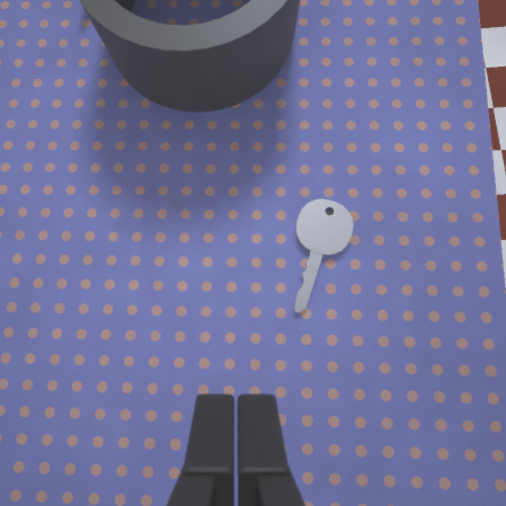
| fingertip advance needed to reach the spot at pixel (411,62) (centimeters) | 11 |
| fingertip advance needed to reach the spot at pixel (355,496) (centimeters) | 5 |
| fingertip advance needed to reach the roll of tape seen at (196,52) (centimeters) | 6 |
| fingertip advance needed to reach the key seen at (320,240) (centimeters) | 8 |
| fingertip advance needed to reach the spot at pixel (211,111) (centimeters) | 11 |
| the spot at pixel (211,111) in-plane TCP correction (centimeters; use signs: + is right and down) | (-1, -10) |
